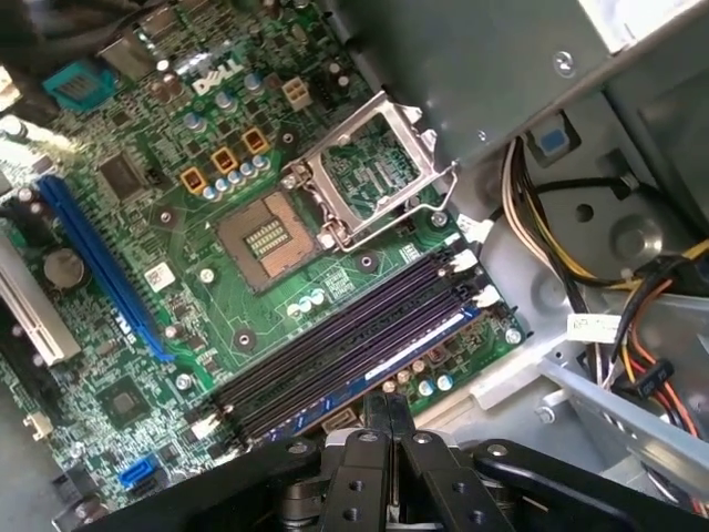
Question: Measure the straight-line distance from the motherboard near [167, 222] to the socket near [267, 237]. Measure in mm. Just the number.
Answer: 52

Question: is the socket near [267, 237] closer than 100 millimetres to the camera
Answer: No

Question: Hey, which is nearer the camera, point [513, 460] or point [96, 430]?
Answer: point [513, 460]

Question: what depth is the motherboard near [167, 222] at
Measure in mm. Just the number.
Answer: 224

Question: Estimate the camera's range to point [158, 348]. Measure in mm. Just the number.
Answer: 212

Question: Tell me the distance from the viewpoint to point [692, 349]. Measure in mm. Just the number.
Answer: 184

Question: Estimate how far from the lens point [423, 221] is. Measure in mm. Just the number.
Answer: 225

Question: Less than 50 millimetres from the camera: is that where point [684, 442] is?
Answer: No

